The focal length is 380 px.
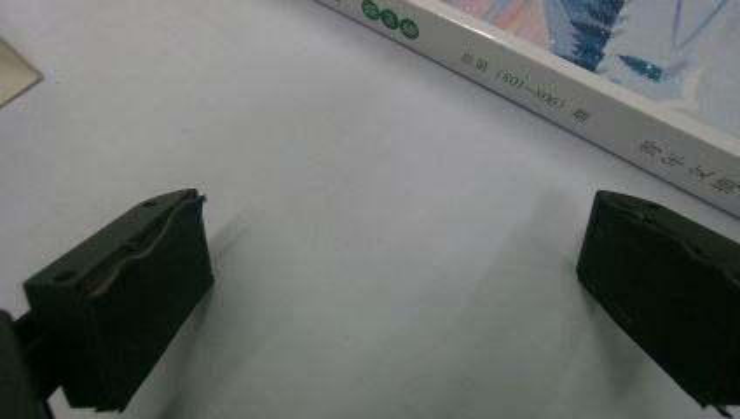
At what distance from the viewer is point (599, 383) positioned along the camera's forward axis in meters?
0.09

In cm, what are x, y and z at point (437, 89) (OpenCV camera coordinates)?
(2.2, -3.7, 11.9)

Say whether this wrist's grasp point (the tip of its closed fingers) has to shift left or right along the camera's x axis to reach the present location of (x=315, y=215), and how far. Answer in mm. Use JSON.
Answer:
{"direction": "left", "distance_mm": 25}

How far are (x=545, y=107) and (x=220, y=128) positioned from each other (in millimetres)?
96

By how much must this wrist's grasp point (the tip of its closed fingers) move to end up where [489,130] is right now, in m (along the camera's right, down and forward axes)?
(0.026, -0.030, 0.000)

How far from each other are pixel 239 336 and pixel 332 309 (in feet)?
0.07

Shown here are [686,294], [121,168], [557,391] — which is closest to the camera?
[686,294]

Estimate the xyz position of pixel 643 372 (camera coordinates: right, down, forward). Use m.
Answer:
(0.064, 0.038, 0.087)

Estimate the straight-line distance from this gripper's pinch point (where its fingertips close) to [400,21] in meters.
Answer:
0.06

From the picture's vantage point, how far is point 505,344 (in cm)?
8.9

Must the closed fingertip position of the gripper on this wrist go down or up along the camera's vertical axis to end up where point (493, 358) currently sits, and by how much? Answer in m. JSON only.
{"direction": "down", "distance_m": 0.028}

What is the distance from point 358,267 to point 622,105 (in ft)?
0.26

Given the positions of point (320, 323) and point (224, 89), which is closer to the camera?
point (320, 323)

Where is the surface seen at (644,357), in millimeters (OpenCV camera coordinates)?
(65, 35, 88)

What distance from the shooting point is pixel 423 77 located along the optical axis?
12.0cm

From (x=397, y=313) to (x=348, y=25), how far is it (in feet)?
0.32

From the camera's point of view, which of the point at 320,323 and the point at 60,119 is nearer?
the point at 320,323

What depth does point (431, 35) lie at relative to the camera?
113mm

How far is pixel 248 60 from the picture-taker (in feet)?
0.40

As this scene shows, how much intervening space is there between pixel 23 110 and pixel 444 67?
0.13 metres

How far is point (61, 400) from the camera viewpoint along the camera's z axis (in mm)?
76

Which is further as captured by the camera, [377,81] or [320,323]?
[377,81]

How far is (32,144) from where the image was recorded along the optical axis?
0.358 feet

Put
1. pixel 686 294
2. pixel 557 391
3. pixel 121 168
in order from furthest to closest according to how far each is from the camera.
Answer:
pixel 121 168 → pixel 557 391 → pixel 686 294

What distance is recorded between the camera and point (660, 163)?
10.2 centimetres

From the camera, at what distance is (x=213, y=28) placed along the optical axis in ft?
0.42

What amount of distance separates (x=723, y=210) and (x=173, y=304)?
140 mm
